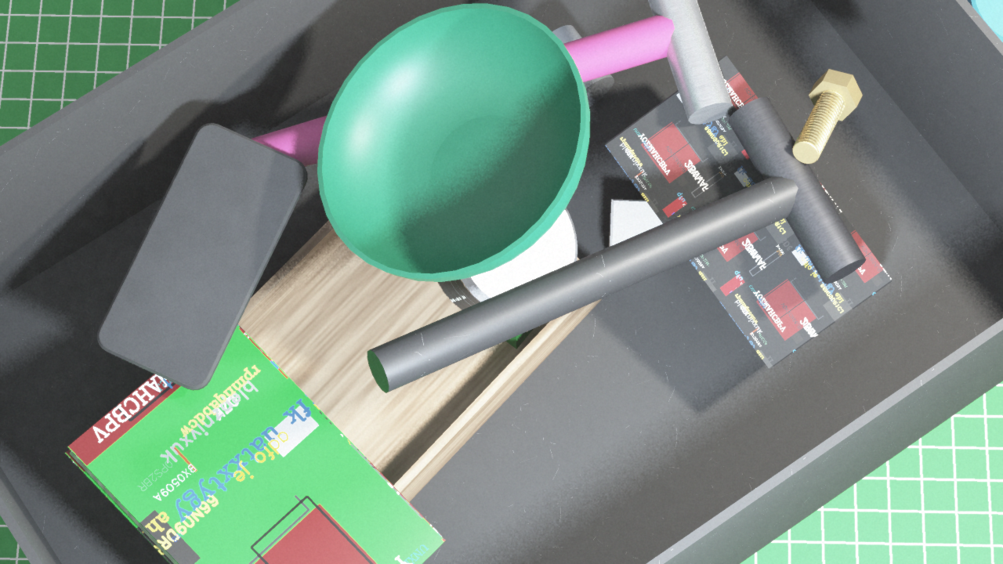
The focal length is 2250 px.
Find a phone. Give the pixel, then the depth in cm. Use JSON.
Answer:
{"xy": [202, 256], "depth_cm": 128.5}

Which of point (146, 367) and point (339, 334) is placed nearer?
point (146, 367)

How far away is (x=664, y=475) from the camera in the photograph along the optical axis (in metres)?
1.349

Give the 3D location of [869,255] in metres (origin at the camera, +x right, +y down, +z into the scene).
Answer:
(0.213, -0.015, 1.299)

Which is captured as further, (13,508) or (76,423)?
(76,423)

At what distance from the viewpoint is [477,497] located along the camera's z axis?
134.6 cm

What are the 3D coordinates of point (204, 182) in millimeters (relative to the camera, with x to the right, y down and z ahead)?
(-170, -57, 1292)

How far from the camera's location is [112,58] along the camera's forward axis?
1452mm

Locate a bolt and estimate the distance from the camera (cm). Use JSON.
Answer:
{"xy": [826, 112], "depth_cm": 128.0}

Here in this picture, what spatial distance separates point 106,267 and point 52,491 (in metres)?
0.145

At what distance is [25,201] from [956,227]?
0.568 meters

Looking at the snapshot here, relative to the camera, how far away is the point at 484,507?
134.4 centimetres

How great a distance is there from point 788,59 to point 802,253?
7.38 inches

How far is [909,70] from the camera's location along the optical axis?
138.1 cm

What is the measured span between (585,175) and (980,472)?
11.98 inches

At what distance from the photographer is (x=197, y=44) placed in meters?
1.276

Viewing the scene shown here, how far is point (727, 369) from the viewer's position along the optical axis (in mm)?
1371

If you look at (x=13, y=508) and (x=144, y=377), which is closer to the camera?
(x=13, y=508)

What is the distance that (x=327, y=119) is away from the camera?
4.190 feet
